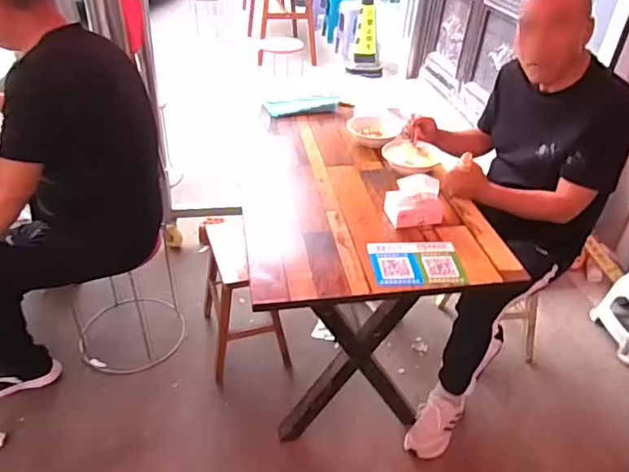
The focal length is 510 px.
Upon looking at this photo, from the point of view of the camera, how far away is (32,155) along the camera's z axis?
51.38 inches

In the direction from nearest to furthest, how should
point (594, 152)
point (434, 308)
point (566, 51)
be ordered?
1. point (566, 51)
2. point (594, 152)
3. point (434, 308)

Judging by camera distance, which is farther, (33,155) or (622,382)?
(622,382)

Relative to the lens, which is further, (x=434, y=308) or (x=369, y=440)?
(x=434, y=308)

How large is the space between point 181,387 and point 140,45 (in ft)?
3.899

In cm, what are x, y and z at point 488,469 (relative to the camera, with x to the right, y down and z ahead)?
(50.4, 67.5, 147.8)

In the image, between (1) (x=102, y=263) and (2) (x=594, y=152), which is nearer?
(2) (x=594, y=152)

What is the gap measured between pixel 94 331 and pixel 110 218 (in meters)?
0.558

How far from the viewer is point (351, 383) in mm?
1641

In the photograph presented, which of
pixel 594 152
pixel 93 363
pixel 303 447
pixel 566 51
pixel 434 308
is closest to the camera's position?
pixel 566 51

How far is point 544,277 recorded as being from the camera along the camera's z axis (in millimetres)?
1508

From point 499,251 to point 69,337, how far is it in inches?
59.19

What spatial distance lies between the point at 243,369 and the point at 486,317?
31.68 inches

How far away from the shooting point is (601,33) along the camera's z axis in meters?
2.065

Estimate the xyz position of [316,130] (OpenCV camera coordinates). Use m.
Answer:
(0.008, -0.345, 1.674)

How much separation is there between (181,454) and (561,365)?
4.866 feet

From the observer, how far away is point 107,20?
1769 mm

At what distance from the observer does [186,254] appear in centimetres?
234.8

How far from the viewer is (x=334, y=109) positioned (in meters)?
1.812

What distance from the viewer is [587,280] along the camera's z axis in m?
2.207

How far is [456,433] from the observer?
1.605 m

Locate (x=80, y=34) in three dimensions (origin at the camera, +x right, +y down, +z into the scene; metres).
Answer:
(-0.597, -0.513, 1.302)

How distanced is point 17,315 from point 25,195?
1.612 ft
